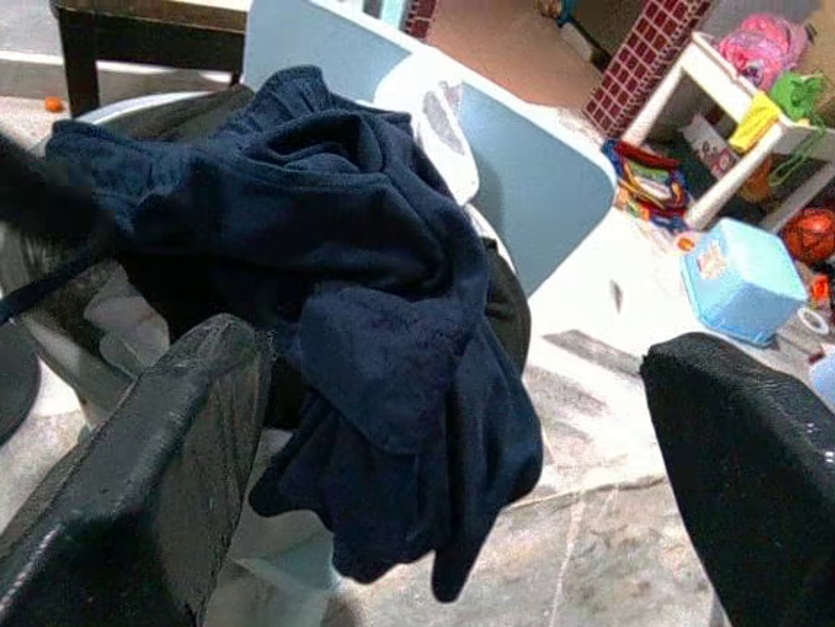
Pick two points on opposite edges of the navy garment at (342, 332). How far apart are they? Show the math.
Physical size ≈ 26.9 cm
Opposite edges: (221, 128), (475, 557)
Size in pixels = √((475 − 221)² + (557 − 128)²) = 499 px
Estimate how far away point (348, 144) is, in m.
0.30
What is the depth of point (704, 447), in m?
0.09
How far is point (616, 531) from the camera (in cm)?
106.0
